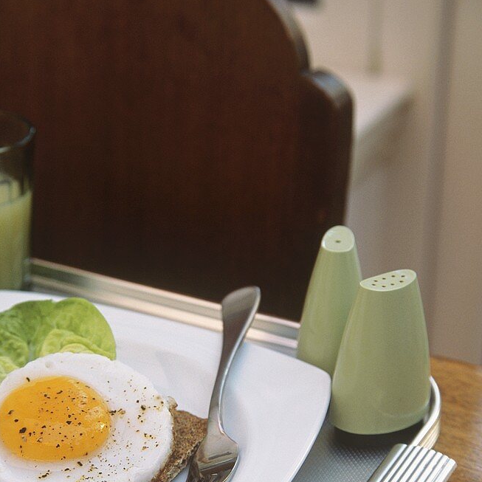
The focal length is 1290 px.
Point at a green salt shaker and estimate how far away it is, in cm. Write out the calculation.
Location: (383, 358)
Opposite edges: (370, 432), (396, 270)
Apparent span = √((396 - 370)² + (432 - 270)²) = 164 px
Actual span ≈ 8.5 cm
Distance from the camera = focal length × actual span / apparent span = 1290 × 8.5 / 164 = 66.9 cm
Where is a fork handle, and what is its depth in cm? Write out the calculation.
Location: (231, 342)
Opposite edges: (209, 433), (246, 287)
Apparent span = √((246 - 209)² + (433 - 287)²) = 151 px
Actual span ≈ 8.7 cm
Distance from the camera = focal length × actual span / apparent span = 1290 × 8.7 / 151 = 74.3 cm
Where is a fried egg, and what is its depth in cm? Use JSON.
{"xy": [71, 433], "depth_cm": 65.9}
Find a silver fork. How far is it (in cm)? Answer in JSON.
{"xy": [216, 440], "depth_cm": 66.3}
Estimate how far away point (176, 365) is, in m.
0.744
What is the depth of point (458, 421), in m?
0.731
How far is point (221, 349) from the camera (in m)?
0.734
